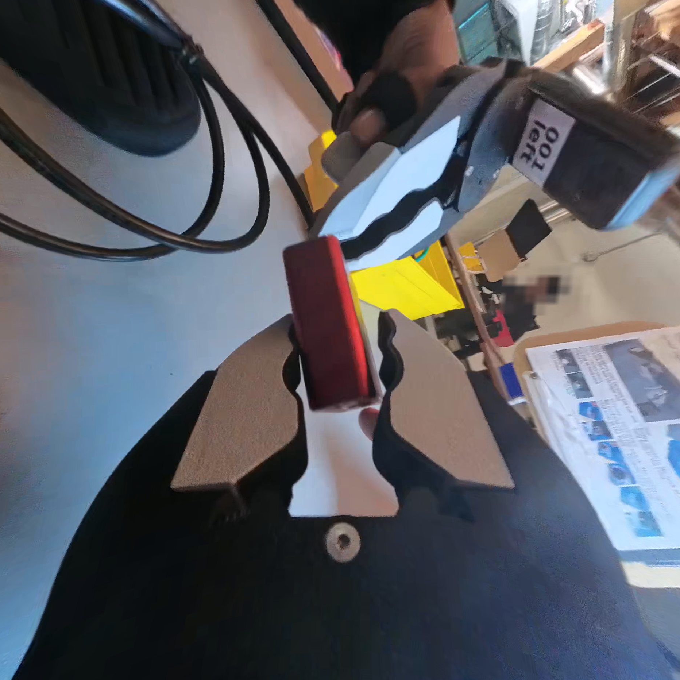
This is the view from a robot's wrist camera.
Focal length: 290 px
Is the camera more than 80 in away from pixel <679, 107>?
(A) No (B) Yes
B
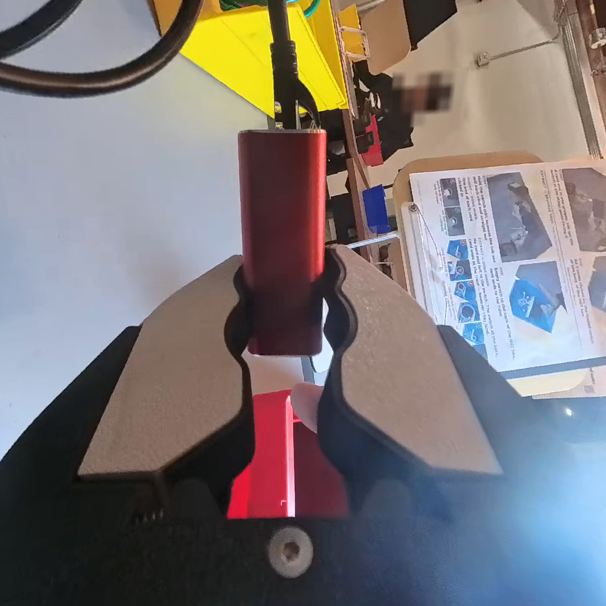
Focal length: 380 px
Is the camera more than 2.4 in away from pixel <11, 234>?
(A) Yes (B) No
A
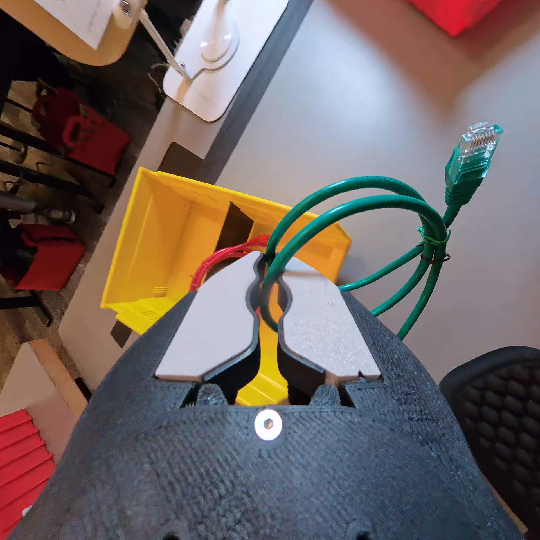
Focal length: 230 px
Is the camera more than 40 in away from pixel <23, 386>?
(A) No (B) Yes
A
